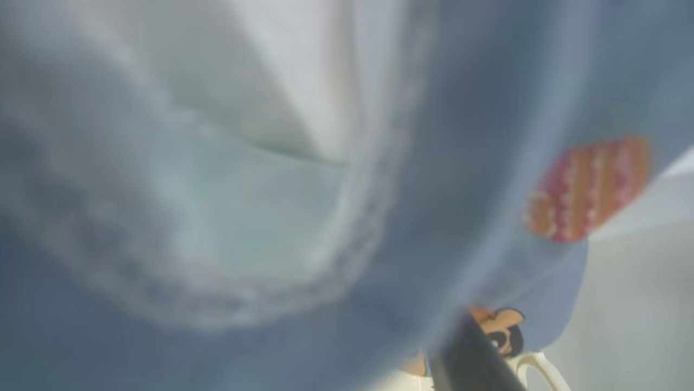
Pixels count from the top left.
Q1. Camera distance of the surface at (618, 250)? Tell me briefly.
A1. That's 37 centimetres.

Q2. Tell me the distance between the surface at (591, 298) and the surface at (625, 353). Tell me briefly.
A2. I'd say 8 centimetres.

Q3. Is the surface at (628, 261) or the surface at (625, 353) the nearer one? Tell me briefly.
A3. The surface at (625, 353) is in front.

